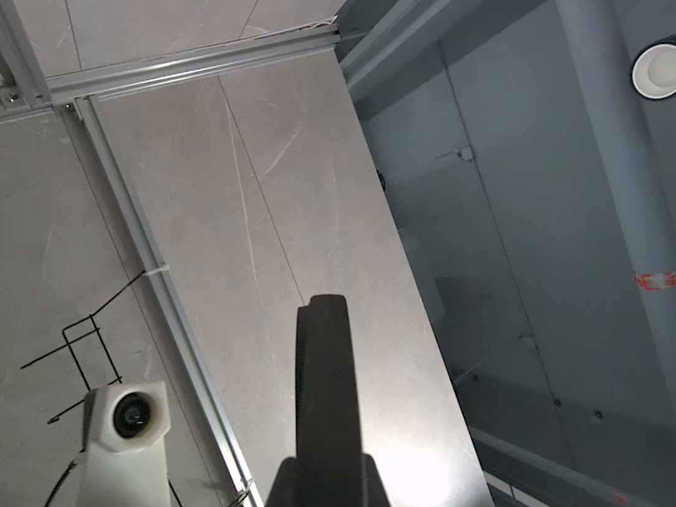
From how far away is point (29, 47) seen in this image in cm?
44.9

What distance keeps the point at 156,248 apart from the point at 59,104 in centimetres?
23.9

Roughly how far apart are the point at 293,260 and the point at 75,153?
0.384 m

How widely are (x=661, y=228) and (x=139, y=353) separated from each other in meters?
1.787

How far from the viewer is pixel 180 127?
694 mm

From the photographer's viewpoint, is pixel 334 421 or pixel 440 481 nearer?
pixel 334 421

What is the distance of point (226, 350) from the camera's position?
70.5 centimetres

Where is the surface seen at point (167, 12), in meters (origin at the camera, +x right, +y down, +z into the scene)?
(-0.231, -0.304, 0.549)

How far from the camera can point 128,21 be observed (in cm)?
53.4

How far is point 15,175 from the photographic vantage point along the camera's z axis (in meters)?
0.587

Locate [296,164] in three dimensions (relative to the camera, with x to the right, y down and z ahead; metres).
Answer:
(-0.080, -0.160, 0.783)

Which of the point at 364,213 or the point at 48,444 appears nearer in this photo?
the point at 48,444

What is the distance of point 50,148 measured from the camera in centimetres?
60.9

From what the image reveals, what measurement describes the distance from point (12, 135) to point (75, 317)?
263mm

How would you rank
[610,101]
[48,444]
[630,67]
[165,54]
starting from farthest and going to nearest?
1. [610,101]
2. [630,67]
3. [165,54]
4. [48,444]

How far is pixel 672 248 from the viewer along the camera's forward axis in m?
1.584

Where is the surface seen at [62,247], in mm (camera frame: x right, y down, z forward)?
(-411, -10, 609)

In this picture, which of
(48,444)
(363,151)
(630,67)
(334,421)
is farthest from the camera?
(630,67)

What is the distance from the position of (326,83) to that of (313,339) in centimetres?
80.5

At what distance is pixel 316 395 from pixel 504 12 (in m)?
3.164

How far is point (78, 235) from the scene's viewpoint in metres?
0.619

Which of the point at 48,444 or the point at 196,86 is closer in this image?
the point at 48,444

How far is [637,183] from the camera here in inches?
61.31
